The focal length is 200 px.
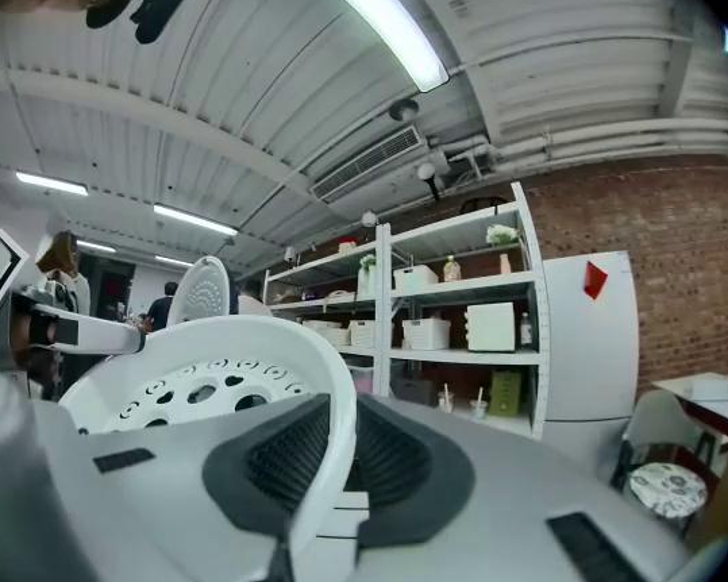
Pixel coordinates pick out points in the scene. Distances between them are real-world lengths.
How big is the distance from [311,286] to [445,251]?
1916 millimetres

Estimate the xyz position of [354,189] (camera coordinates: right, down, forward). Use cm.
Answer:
(-8.3, -103.5, 196.6)

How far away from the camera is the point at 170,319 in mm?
349

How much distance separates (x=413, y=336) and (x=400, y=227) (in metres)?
1.317

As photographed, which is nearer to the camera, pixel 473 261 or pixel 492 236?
pixel 492 236

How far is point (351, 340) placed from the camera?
163.2 cm

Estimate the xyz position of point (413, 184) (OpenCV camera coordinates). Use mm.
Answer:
(494, -1025, 1840)

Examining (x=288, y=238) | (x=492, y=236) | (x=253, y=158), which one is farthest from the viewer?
(x=288, y=238)

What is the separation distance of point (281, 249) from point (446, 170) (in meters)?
3.489

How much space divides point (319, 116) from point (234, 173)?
124.8 centimetres

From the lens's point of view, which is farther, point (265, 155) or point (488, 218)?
point (265, 155)

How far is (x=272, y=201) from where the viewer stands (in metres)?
2.525

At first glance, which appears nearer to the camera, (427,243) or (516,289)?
(516,289)

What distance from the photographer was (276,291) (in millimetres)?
2706

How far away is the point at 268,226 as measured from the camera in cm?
315.1

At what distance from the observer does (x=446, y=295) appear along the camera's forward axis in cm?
134.5

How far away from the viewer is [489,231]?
1.037 m

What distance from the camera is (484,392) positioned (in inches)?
55.32

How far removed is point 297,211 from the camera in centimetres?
279.9

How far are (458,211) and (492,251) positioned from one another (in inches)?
20.90

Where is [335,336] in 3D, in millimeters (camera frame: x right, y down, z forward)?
(-241, 397, 1716)

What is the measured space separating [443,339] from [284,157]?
225.7cm

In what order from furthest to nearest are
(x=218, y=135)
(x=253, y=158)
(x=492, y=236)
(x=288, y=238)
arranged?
(x=288, y=238) → (x=253, y=158) → (x=218, y=135) → (x=492, y=236)
